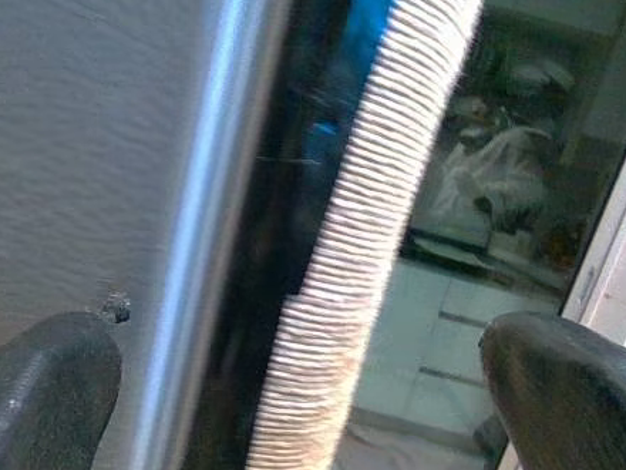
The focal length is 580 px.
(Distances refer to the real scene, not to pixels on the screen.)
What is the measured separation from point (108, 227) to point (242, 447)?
0.048m

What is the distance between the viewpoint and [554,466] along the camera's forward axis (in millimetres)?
80

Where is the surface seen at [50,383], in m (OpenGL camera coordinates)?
(-0.032, -0.018, -0.068)

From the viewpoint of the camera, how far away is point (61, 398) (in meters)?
0.071

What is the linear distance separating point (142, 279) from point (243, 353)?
0.076 ft

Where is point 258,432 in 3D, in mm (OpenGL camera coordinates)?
(-10, -37, -108)

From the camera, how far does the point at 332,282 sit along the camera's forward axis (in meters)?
0.105

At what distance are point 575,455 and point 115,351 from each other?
69mm

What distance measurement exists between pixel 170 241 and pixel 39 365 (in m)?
0.040

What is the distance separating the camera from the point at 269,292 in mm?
101

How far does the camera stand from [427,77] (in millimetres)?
103

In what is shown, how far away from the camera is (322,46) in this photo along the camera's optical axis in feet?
0.310

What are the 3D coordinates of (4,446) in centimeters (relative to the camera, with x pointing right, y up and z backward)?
(-3.2, -2.2, -5.7)

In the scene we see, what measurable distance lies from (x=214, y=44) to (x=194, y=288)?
4.1cm

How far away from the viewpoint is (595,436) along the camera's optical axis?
2.79 inches

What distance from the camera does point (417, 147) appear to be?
0.107 metres

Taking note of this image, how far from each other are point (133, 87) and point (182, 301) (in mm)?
38

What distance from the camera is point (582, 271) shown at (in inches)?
45.83
